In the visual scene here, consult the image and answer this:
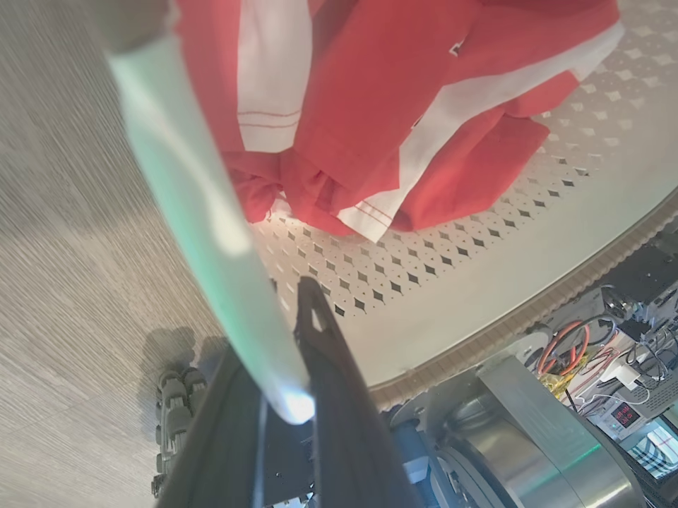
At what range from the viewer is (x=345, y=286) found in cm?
20.8

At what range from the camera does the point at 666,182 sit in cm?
21.8

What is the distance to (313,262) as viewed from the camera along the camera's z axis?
20.9cm

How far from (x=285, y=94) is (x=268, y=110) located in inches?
0.39

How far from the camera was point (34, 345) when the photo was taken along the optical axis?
0.27 metres

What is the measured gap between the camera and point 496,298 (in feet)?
0.71

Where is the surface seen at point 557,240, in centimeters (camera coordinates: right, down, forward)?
(13.3, -0.8, 22.6)

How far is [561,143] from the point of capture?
0.773 feet

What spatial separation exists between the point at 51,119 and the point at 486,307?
11.22 inches

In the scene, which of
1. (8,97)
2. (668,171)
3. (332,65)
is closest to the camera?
(332,65)

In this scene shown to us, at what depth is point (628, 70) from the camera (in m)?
0.21

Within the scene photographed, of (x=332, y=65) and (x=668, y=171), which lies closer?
(x=332, y=65)

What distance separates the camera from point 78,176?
0.21 metres

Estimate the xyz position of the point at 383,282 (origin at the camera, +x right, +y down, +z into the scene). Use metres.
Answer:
(0.026, 0.017, 0.214)

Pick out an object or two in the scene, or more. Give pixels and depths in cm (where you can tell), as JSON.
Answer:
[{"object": "white side handle", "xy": [186, 184]}, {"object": "basket wall", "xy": [484, 233], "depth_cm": 23.2}]

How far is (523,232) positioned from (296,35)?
179mm

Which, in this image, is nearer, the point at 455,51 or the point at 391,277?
the point at 455,51
